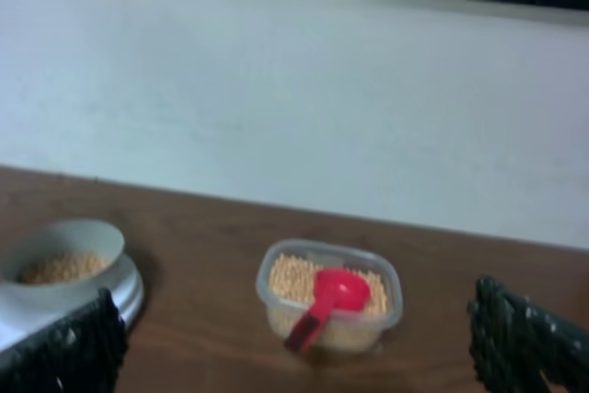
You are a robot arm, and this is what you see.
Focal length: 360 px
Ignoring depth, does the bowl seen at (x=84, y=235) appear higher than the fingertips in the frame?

yes

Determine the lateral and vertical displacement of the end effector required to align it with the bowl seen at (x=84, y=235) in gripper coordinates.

249 mm to the left, 151 mm down

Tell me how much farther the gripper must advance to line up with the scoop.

241 mm

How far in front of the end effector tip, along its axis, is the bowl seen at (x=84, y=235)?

295 mm

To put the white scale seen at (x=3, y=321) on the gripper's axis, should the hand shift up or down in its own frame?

down

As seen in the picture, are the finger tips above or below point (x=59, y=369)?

above

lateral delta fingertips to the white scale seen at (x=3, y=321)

280 mm to the left

